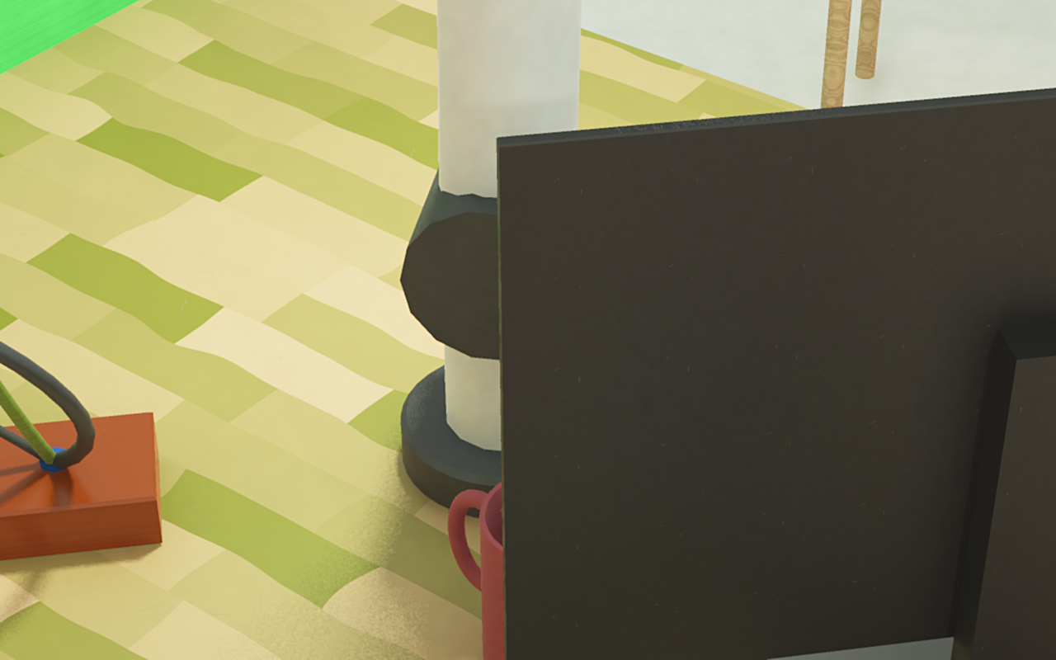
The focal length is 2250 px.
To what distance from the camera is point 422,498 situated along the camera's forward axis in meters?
1.401

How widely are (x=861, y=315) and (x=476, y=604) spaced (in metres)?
0.371

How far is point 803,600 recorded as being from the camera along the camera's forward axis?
3.784ft

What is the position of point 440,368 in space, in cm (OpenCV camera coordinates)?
(-5.7, 2.5, 145.1)

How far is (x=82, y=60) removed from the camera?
6.058 ft

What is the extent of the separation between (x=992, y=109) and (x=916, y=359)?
0.137 meters

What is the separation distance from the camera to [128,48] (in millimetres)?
1863

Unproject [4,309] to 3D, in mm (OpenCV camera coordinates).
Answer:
(-363, -14, 1565)

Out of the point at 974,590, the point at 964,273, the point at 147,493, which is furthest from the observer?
the point at 147,493

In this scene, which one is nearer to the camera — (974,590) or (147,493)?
(974,590)

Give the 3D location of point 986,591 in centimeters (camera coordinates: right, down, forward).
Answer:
(23.0, 13.2, 113.3)

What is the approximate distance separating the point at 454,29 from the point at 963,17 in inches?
89.76

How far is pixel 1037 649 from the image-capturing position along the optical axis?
116.4cm

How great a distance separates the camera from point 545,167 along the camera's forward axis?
0.974 metres

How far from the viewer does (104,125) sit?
5.785 ft

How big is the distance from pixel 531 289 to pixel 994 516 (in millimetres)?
268

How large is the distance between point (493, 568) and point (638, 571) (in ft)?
0.389

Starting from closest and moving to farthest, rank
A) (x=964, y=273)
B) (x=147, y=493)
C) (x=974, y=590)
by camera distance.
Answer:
(x=964, y=273), (x=974, y=590), (x=147, y=493)

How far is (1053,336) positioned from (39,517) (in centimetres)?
61.5

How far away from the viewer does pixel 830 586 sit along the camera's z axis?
45.30 inches

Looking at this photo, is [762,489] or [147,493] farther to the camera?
[147,493]

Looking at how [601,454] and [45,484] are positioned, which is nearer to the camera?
[601,454]

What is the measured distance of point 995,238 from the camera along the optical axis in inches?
40.79
